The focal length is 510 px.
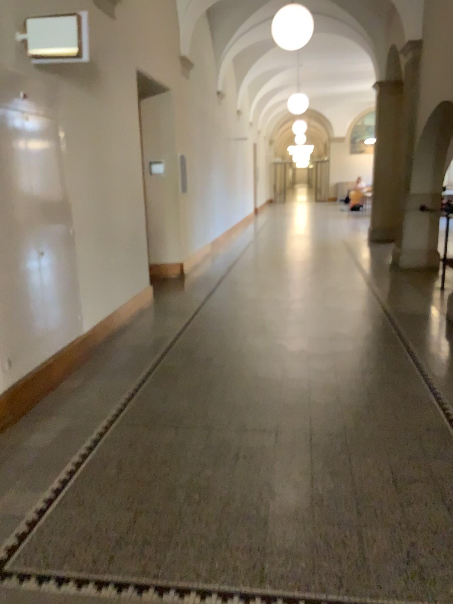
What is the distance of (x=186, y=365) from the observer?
4.10m

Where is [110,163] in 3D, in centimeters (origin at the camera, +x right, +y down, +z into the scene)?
(-112, -130, 499)

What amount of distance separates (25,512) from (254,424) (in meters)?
1.35

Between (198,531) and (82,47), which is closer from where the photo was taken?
(198,531)

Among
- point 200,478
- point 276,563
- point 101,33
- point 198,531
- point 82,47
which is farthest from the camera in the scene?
point 101,33

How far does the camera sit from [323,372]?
3869mm

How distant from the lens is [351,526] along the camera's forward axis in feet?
7.16

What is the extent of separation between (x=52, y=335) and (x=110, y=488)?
1.63 m

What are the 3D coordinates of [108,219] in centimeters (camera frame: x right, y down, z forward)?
(-113, -73, 492)

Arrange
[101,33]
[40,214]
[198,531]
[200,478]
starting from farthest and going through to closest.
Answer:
[101,33] → [40,214] → [200,478] → [198,531]

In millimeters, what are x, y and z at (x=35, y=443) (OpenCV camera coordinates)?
(-1100, 857, 2945)

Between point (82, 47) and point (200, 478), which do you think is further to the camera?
point (82, 47)

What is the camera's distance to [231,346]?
14.8 ft

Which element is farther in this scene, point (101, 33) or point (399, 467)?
point (101, 33)

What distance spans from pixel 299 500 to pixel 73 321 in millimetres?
2534

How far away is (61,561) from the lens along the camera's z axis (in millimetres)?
2020

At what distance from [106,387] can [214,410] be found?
0.89 metres

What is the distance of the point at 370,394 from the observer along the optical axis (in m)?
3.49

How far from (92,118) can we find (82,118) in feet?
0.66

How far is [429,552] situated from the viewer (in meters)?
2.04

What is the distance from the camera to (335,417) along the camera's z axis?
10.4 ft

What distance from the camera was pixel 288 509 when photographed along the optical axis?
230 cm

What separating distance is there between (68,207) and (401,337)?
10.1ft
